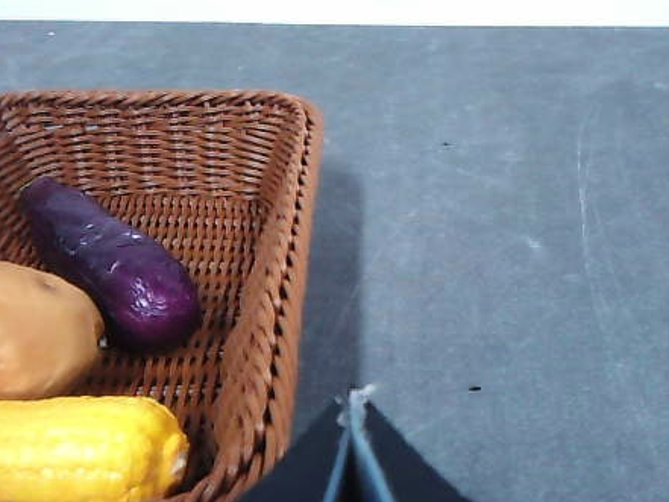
Who is nearer to the camera, the yellow corn cob or pixel <166, 258>? Answer: Pretty sure it's the yellow corn cob.
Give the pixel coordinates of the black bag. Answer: I don't see a black bag.
What distance is pixel <59, 237> from the camera at? Answer: Looks like 0.302 metres.
